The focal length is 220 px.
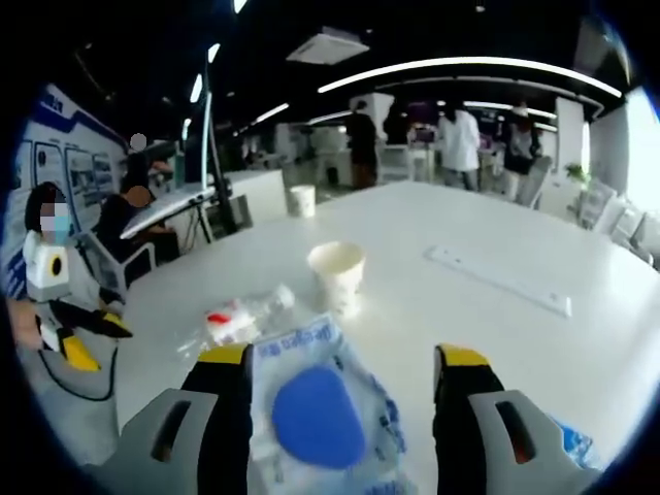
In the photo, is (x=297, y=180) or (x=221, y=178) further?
(x=297, y=180)

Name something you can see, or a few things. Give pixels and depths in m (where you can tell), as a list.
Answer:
- long white strip [497, 279]: 0.294 m
- blue disc [315, 413]: 0.152 m
- seated person [33, 248]
- cup [336, 274]: 0.223 m

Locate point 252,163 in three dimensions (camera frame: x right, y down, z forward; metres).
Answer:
(-1.809, -1.805, 3.960)

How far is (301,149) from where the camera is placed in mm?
4311

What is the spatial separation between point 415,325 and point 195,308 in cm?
33.7

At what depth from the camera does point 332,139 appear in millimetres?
4096

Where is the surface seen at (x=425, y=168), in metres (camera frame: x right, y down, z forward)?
(1.343, -1.310, 3.094)

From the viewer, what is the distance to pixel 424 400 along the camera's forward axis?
15.9 cm

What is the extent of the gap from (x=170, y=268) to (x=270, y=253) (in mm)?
283

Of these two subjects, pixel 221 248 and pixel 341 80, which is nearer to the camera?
pixel 221 248

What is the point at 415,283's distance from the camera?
0.320m

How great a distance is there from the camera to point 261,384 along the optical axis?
181 millimetres

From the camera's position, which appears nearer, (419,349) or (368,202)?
(419,349)

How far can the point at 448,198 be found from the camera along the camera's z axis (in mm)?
710

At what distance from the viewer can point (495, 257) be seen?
35.3 cm

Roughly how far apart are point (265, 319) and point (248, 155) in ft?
14.825

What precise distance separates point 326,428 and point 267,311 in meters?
0.154

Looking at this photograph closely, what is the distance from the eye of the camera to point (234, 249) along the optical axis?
1.587 ft
